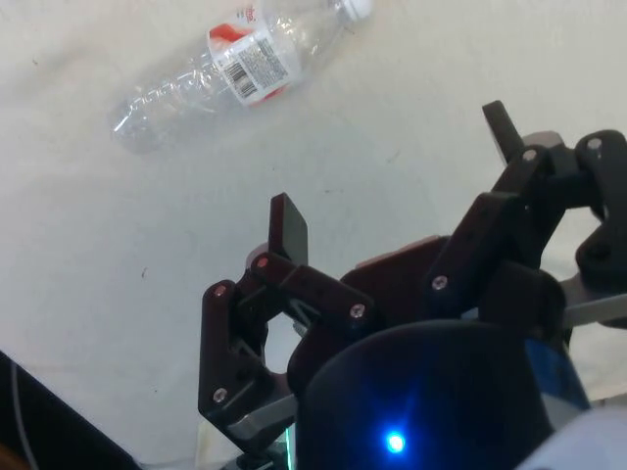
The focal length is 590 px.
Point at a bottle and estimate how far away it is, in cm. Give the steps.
Location: (253, 56)
Opposite edges: (214, 28), (265, 99)
Size in pixels = √((265 - 214)² + (99 - 28)²) = 87 px
Actual size ≈ 6.4 cm
Depth = focal length · actual size / size in pixels = 590 · 6.4 / 87 = 43.4 cm
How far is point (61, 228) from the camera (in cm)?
61.6
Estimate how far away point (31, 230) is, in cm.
61.6
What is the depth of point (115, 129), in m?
0.488
